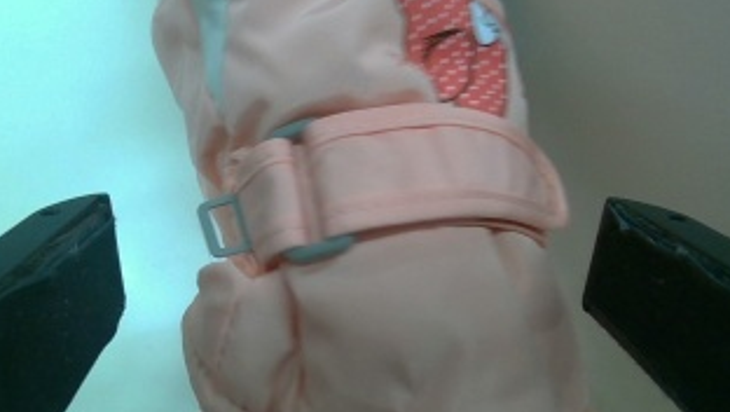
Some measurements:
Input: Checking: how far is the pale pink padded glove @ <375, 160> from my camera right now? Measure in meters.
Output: 0.088 meters.
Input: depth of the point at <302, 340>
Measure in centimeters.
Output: 8.5 centimeters.
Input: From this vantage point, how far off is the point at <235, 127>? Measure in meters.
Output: 0.095 meters.
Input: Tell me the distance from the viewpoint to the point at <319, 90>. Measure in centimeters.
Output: 9.1 centimeters.
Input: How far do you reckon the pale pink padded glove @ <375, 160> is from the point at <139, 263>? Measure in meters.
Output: 0.121 meters.
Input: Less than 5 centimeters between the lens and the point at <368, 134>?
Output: No.
